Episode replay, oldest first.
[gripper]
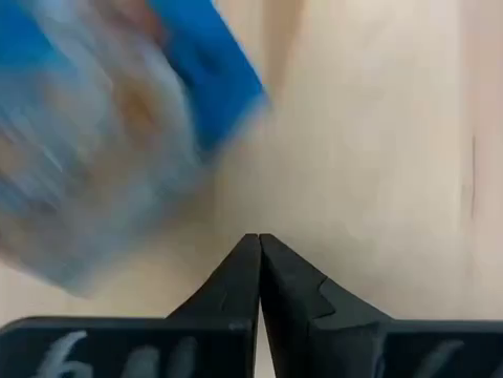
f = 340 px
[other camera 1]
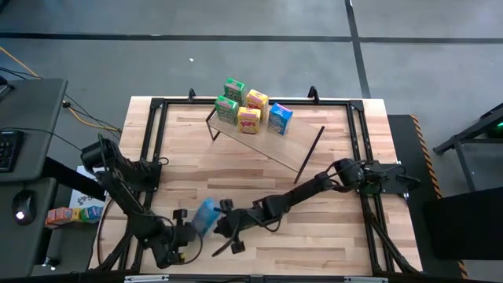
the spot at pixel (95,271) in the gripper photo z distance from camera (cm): 11.2
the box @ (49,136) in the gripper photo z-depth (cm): 11.3
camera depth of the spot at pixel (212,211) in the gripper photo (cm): 11.8
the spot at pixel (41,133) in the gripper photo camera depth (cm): 11.3
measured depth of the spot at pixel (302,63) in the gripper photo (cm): 12.7
